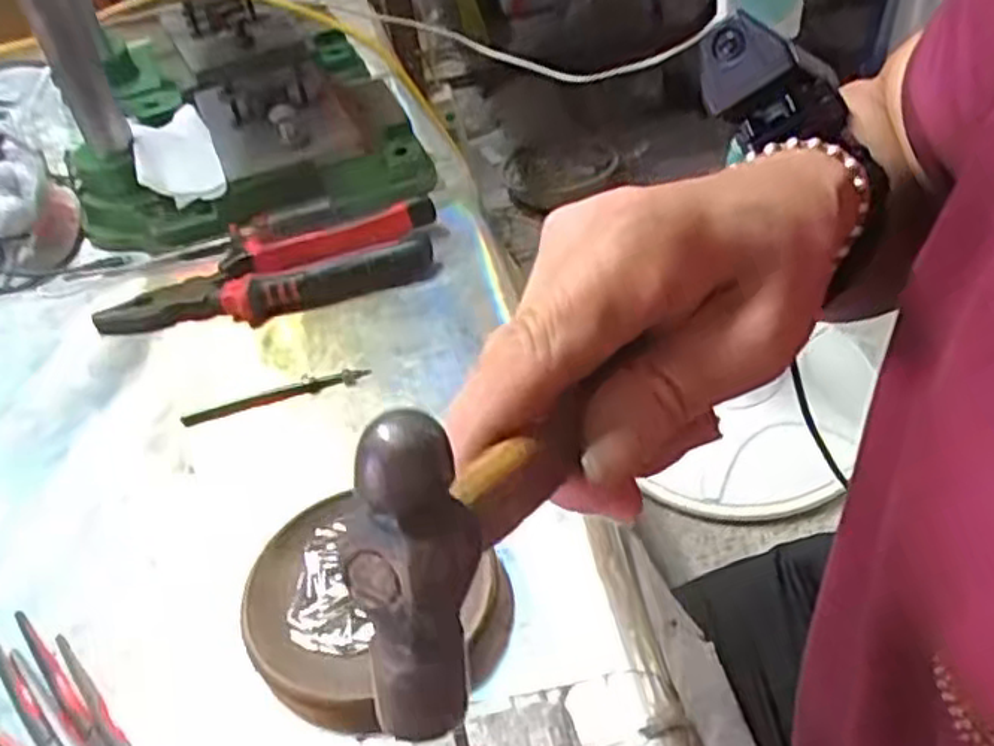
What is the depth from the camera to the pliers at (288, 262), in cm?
57.6
